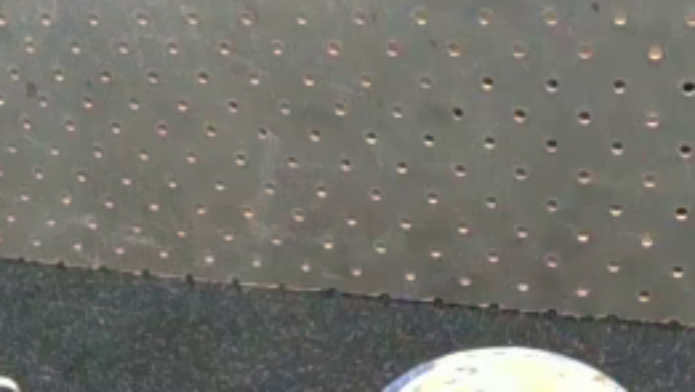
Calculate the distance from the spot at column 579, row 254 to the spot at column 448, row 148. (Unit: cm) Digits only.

7.2

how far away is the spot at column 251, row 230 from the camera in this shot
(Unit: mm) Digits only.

422

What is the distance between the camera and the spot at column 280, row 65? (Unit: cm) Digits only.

38.4

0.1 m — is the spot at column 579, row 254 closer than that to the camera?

no

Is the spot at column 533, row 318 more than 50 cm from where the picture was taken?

no

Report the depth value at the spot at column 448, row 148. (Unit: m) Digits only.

0.370

